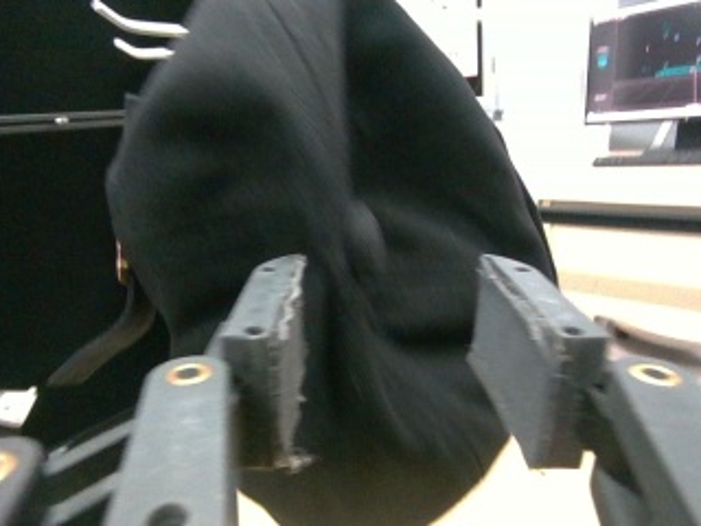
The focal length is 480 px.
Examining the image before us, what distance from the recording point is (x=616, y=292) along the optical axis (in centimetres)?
133.0

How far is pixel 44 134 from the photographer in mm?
1099

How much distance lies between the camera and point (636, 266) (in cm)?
127.2

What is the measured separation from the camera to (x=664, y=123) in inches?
61.21

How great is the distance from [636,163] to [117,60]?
148.2cm

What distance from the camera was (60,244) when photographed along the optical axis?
1163mm

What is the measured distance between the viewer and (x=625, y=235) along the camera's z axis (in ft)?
3.963

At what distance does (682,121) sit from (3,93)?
1823mm

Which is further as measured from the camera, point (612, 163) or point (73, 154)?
point (612, 163)

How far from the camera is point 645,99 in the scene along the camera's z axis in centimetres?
146.7

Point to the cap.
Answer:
(347, 185)

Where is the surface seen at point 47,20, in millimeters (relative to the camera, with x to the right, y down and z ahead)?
(-689, -549, 1068)

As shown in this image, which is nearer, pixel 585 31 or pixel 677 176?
pixel 677 176

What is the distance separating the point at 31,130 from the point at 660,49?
67.36 inches

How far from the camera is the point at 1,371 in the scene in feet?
3.639

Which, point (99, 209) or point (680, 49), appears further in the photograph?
point (680, 49)

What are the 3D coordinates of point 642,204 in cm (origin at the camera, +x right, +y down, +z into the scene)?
(66.4, -13.2, 107.6)

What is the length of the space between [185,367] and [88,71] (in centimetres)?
132.8
